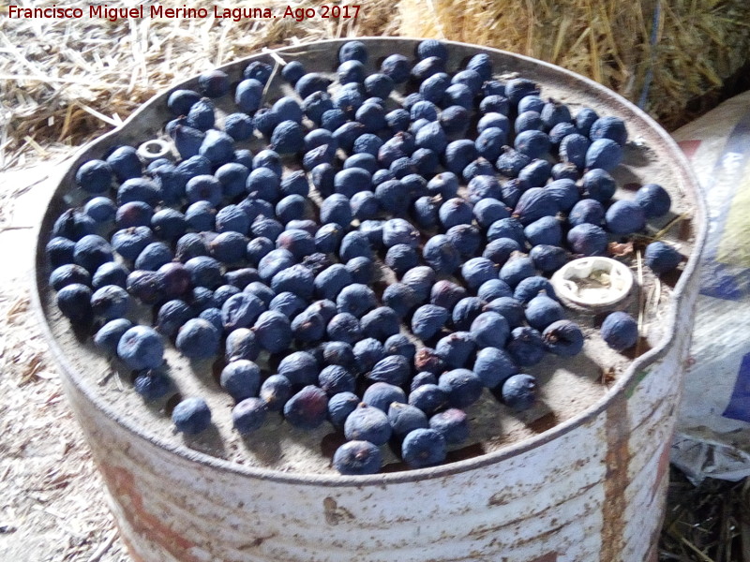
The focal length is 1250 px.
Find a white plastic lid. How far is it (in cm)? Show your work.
Position in the image: (592, 282)
Edge pixels: (551, 282), (632, 281)
Size in the image = sqrt((632 - 551)^2 + (282 - 281)^2) = 81 px
True size ≈ 7.4 cm
Distance from the camera = focal length * true size / size in the image = 1250 * 7.4 / 81 = 114.2 cm
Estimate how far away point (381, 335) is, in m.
1.107
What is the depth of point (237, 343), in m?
1.093
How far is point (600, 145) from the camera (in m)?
1.239
